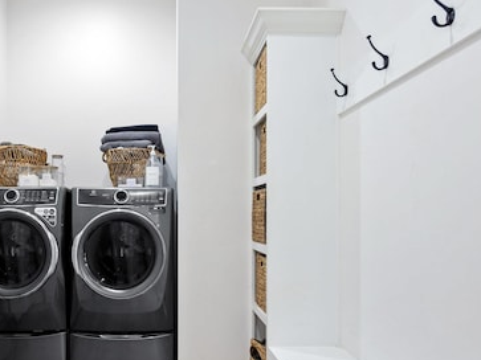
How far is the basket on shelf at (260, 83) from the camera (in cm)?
224.8
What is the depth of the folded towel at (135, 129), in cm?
308.8
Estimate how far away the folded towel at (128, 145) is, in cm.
297.3
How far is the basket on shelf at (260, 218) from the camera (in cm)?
228.9
